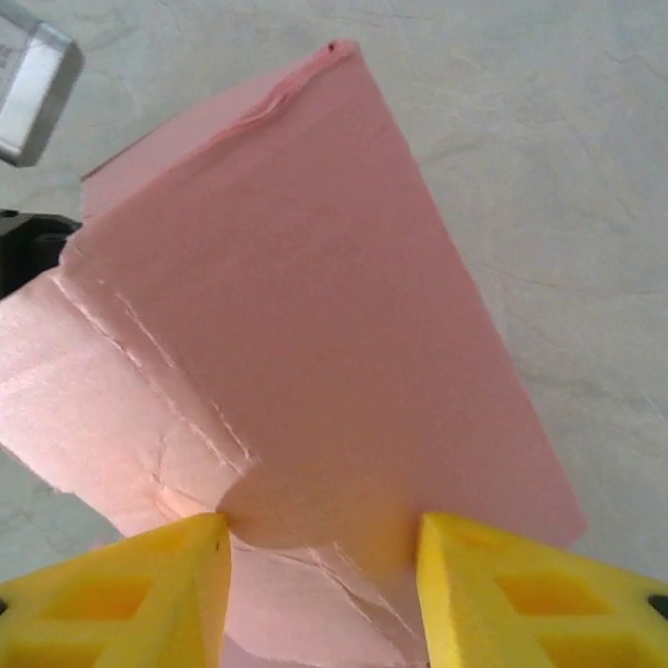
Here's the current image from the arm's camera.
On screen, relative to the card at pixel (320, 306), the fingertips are lower.
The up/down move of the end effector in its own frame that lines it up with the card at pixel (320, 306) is 4cm up.
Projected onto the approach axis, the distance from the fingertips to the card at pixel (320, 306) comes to 1cm.
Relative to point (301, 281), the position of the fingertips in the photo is lower.
